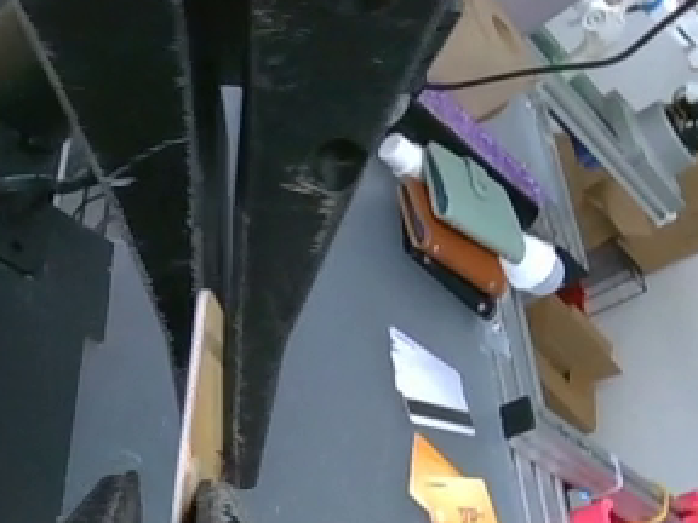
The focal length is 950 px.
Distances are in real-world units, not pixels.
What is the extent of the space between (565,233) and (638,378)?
1842 millimetres

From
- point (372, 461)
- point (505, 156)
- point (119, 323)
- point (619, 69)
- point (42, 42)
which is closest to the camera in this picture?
point (42, 42)

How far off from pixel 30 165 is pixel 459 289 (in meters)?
0.432

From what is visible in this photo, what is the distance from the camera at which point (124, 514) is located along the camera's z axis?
0.391ft

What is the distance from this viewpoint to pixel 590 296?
309.2cm

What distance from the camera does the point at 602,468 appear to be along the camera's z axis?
816mm

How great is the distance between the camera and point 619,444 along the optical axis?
9.103 ft

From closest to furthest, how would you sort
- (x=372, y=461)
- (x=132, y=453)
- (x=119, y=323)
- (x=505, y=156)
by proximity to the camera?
1. (x=132, y=453)
2. (x=119, y=323)
3. (x=372, y=461)
4. (x=505, y=156)

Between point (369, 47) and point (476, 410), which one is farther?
point (476, 410)

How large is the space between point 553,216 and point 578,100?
0.395m

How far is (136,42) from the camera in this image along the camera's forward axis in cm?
11.4

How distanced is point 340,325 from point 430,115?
0.260m

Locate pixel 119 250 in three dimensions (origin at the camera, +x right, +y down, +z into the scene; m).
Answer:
(-0.120, -0.006, 0.488)

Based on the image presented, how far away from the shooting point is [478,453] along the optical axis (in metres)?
0.701

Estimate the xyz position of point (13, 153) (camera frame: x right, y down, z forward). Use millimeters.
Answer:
(-161, -52, 443)

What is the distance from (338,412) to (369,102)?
468 millimetres

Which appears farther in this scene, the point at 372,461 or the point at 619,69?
the point at 619,69

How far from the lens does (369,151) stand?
0.133m

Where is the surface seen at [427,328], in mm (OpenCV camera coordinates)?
(58, 52, 734)

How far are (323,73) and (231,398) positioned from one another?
68mm

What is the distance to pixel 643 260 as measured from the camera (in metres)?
3.016

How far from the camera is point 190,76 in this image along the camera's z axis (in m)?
0.121

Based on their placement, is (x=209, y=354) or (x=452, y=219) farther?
(x=452, y=219)
